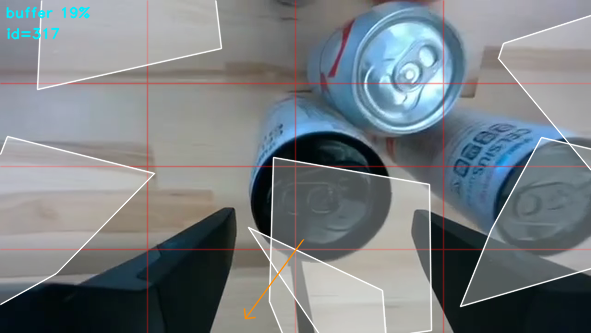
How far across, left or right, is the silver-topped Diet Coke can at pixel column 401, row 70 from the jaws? Right 0.036 metres.
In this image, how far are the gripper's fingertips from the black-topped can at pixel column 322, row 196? 0.009 metres.
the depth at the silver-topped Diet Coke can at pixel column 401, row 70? 0.133 metres.
